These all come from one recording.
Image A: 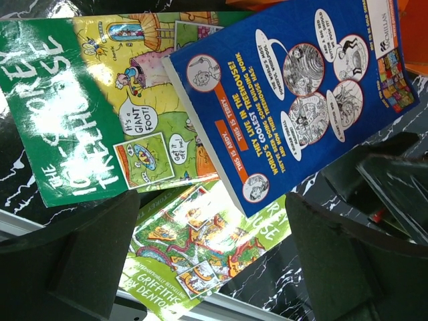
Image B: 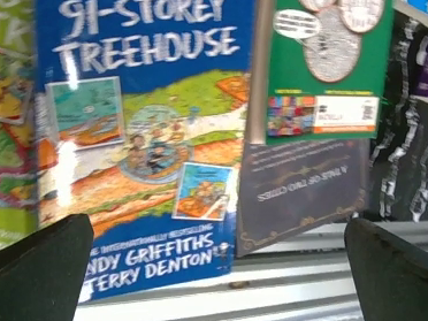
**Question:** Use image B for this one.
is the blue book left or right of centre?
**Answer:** left

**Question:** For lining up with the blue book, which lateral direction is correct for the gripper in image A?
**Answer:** right

